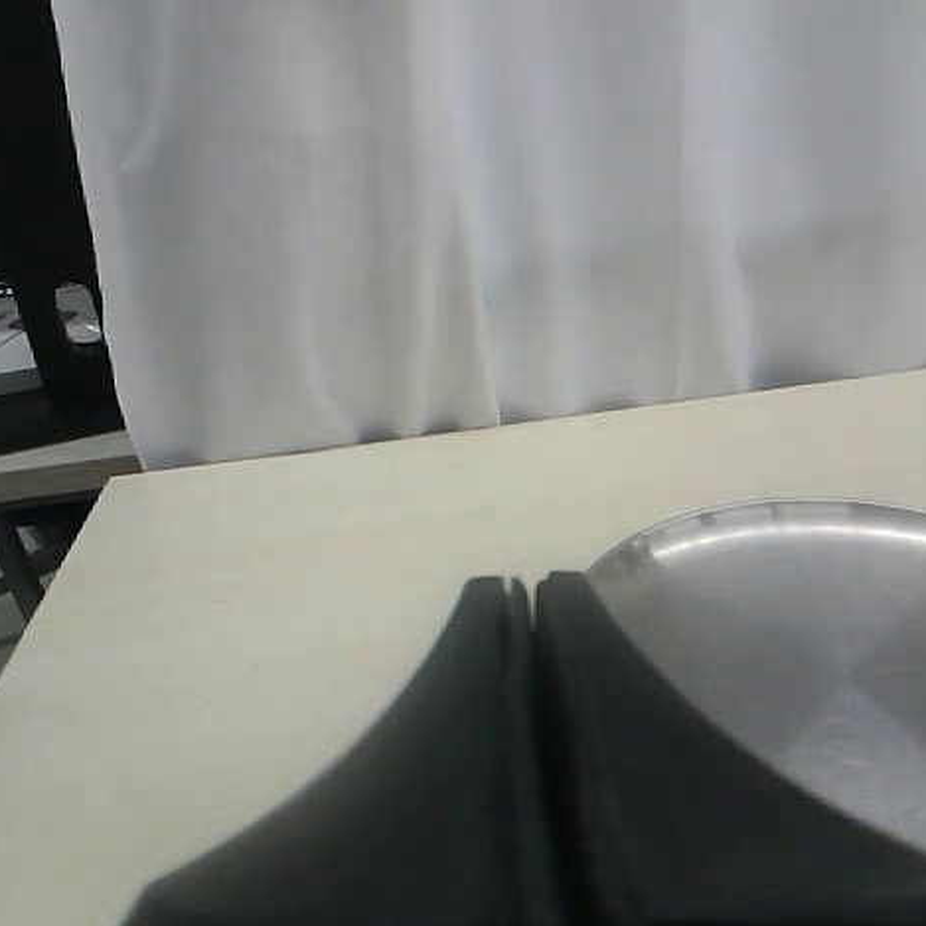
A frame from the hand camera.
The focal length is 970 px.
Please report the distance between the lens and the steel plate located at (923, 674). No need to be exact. Close to 0.42 m.
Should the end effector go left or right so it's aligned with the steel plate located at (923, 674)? The answer is right.
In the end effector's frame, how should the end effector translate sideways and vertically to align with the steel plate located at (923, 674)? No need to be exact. It's 0.17 m right and 0.17 m down.
